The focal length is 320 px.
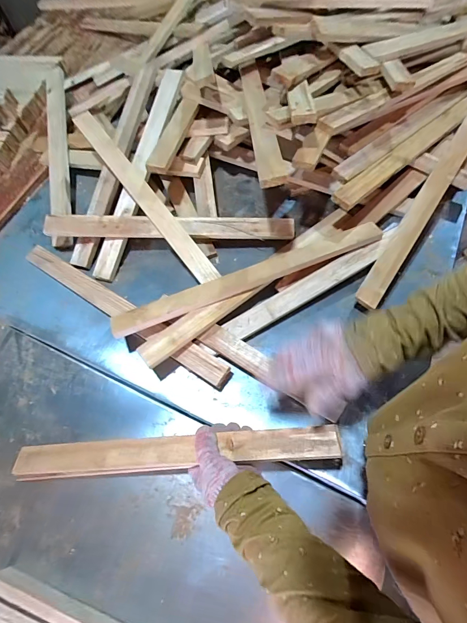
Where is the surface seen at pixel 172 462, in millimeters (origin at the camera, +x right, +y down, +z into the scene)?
(-86, 212, 438)

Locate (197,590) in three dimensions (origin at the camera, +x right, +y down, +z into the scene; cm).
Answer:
(-5.0, 38.8, 42.8)

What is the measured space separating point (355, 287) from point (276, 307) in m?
0.17

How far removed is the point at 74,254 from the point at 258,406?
0.48 m

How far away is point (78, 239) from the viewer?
65.8cm

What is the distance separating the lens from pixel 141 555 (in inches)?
17.91

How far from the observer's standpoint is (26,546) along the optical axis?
47.1 cm

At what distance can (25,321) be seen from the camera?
0.62 m

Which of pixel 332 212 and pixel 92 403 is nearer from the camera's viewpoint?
pixel 92 403

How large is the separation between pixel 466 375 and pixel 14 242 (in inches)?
32.81

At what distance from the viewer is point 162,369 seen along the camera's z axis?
553 mm

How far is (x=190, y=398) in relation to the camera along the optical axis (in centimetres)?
53.8

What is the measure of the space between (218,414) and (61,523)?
11.39 inches

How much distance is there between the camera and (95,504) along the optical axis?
0.49 metres

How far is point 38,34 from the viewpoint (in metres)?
1.06

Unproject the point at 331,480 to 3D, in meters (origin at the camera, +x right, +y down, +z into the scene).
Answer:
(0.149, 0.257, 0.469)

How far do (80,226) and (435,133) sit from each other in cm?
76.6

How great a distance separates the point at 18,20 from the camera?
5.661 ft

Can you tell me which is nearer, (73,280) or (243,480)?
(243,480)

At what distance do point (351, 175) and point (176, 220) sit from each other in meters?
0.34

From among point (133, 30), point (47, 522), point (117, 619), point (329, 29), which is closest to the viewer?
point (117, 619)

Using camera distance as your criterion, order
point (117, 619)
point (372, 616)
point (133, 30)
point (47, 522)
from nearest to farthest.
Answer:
point (372, 616)
point (117, 619)
point (47, 522)
point (133, 30)

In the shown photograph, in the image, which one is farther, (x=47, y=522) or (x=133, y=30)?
(x=133, y=30)
